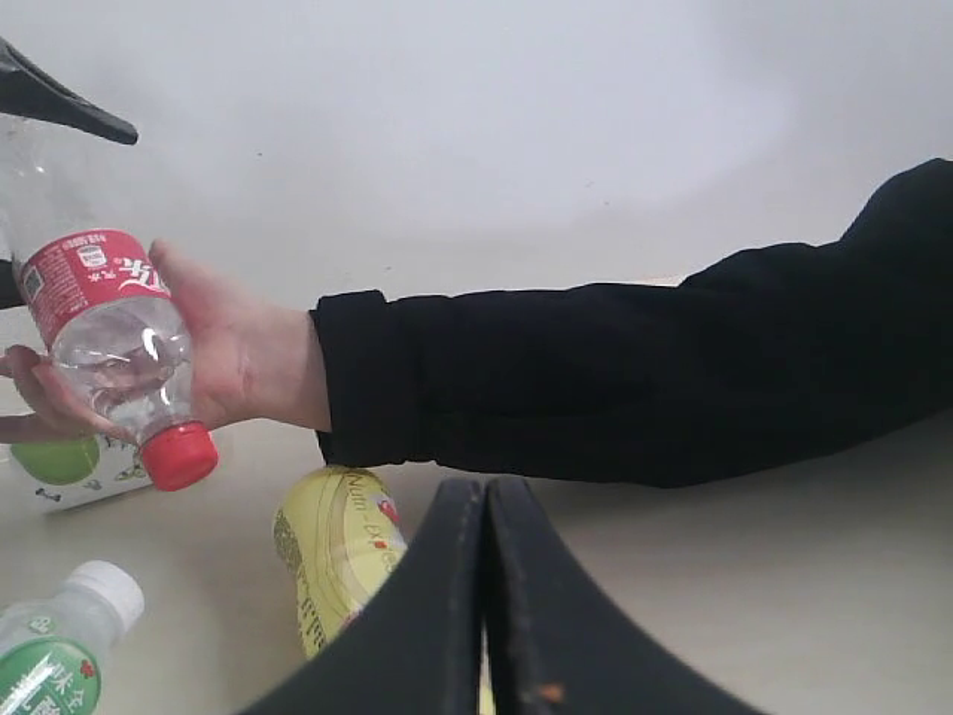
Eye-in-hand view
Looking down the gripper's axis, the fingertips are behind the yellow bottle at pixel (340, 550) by 17.7 centimeters.
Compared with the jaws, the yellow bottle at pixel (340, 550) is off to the left.
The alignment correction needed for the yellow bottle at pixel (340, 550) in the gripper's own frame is 6.0 centimeters to the left and 13.7 centimeters down.
